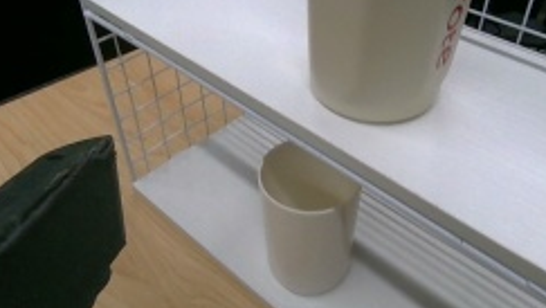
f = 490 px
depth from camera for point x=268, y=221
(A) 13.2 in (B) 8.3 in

A

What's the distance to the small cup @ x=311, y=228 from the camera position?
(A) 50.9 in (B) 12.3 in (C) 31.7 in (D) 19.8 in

B

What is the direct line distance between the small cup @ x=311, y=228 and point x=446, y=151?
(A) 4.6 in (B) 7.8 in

A

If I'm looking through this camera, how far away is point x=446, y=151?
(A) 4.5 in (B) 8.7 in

B

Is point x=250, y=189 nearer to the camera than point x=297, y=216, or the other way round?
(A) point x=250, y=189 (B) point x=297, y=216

B

